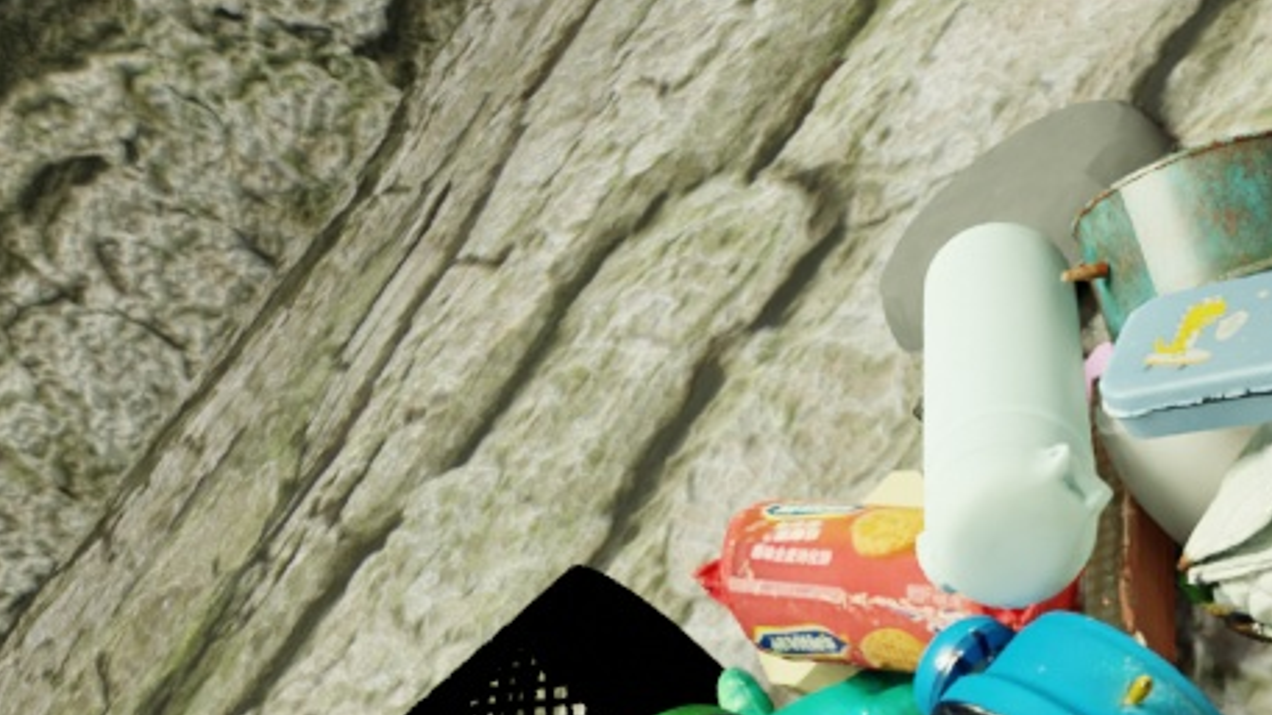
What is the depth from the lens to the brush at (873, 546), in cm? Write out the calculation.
Edge pixels: (714, 596), (1090, 426)
Physical size across the view ≈ 19.5 cm
Size in the image = sqrt((1090 - 714)^2 + (596 - 426)^2) = 413 px
Focal length ≈ 2550 px
Distance = focal length * physical size / size in the image = 2550 * 19.5 / 413 = 120.4 cm
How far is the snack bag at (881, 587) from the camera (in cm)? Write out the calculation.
Edge pixels: (699, 568), (1072, 605)
Physical size across the view ≈ 16.3 cm
Size in the image = sqrt((1072 - 699)^2 + (605 - 568)^2) = 375 px
Distance = focal length * physical size / size in the image = 2550 * 16.3 / 375 = 110.8 cm
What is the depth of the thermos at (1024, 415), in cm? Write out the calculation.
Edge pixels: (1019, 224), (1012, 608)
Physical size across the view ≈ 15.2 cm
Size in the image = sqrt((1019 - 1012)^2 + (608 - 224)^2) = 384 px
Distance = focal length * physical size / size in the image = 2550 * 15.2 / 384 = 100.9 cm
